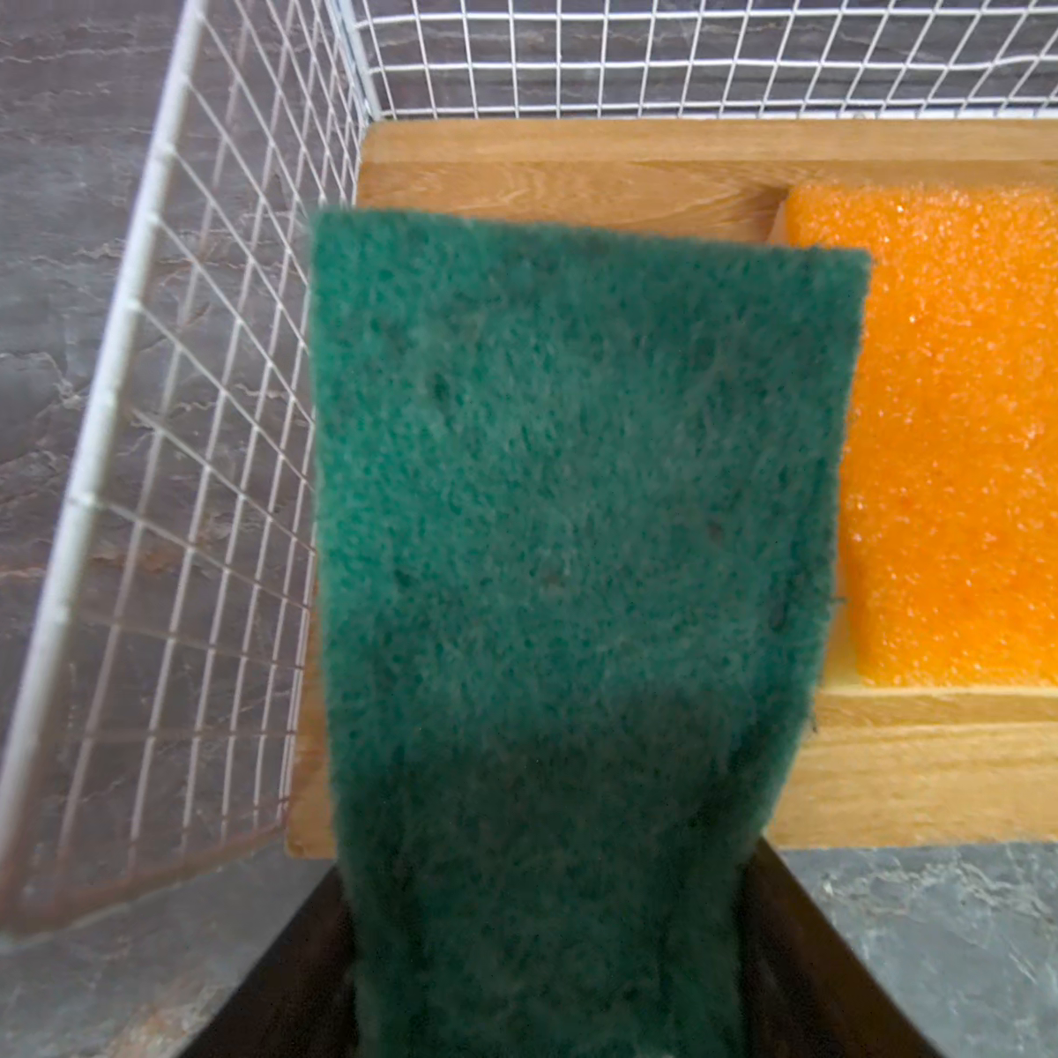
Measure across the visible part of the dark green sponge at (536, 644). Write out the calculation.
Actual size: about 6.4 cm
Edges: (322, 630), (823, 664)
Size in pixels = sqrt((823 - 322)^2 + (664 - 630)^2) = 502 px
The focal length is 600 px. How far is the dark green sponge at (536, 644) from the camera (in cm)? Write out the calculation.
Depth = focal length * actual size / size in pixels = 600 * 6.4 / 502 = 7.6 cm
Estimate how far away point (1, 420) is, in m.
0.166
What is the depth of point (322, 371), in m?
0.068
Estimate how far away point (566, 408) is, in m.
0.071
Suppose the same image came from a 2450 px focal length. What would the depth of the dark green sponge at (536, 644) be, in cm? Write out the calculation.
Depth = focal length * actual size / size in pixels = 2450 * 6.4 / 502 = 31.2 cm
